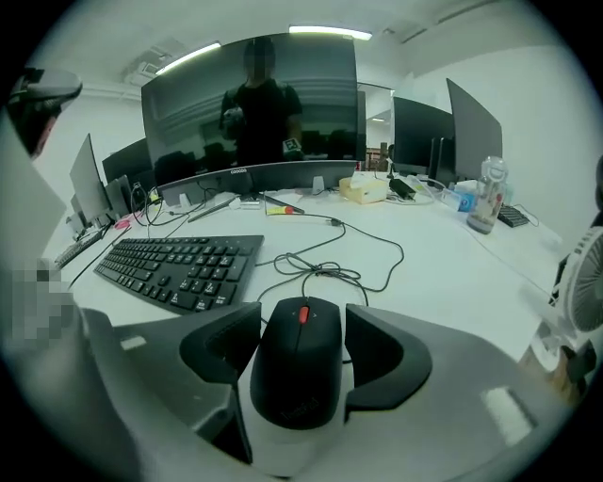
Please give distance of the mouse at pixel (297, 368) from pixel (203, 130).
Roughly 47.0cm.
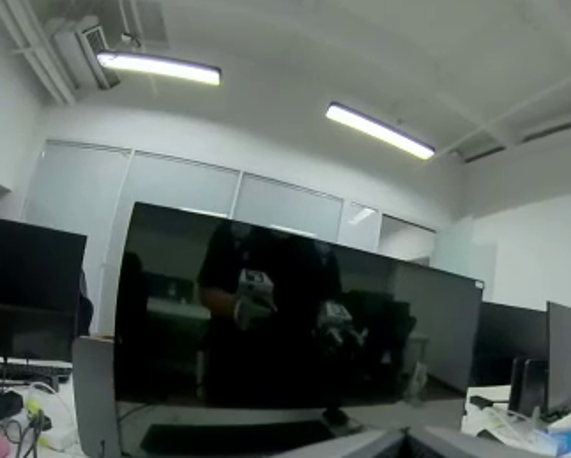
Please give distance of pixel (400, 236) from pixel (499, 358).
Roughly 272.6cm.
